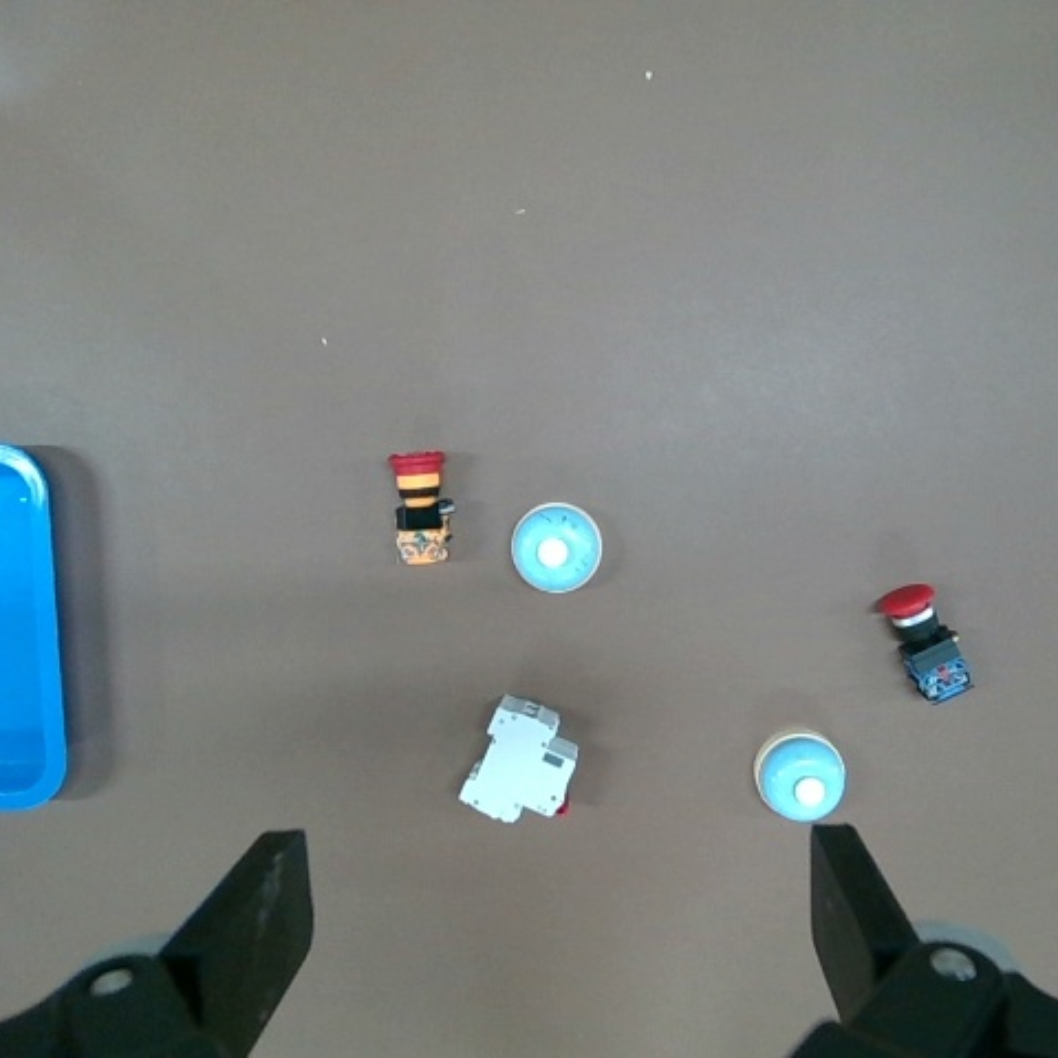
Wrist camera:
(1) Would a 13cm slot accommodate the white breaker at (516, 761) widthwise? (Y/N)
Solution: Y
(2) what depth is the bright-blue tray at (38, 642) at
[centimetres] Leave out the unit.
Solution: 59.9
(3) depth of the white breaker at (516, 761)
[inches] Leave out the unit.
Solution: 23.3
